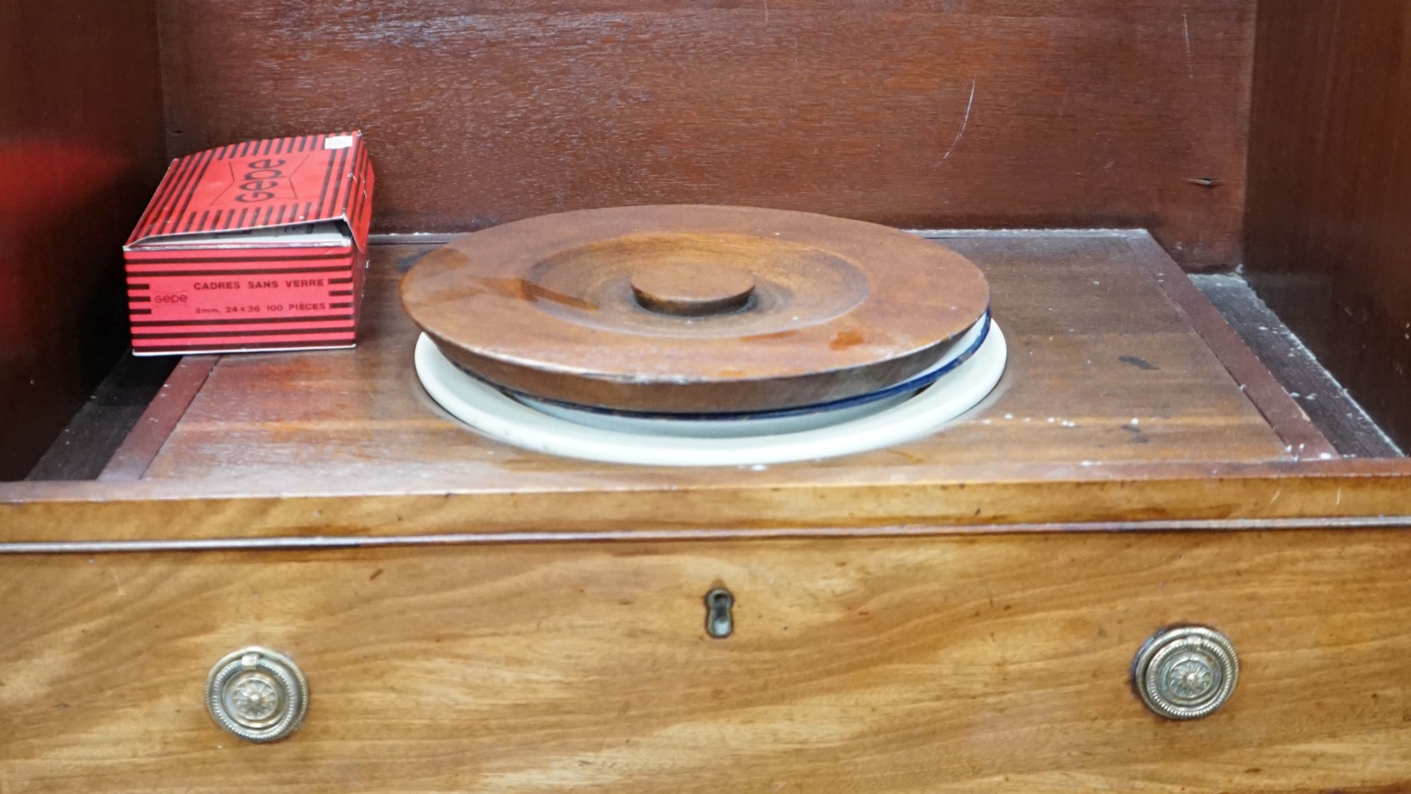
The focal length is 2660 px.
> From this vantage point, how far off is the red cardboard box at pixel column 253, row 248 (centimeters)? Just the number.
122.4
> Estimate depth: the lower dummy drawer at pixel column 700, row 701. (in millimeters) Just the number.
1119
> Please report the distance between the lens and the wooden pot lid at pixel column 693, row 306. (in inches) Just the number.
45.9
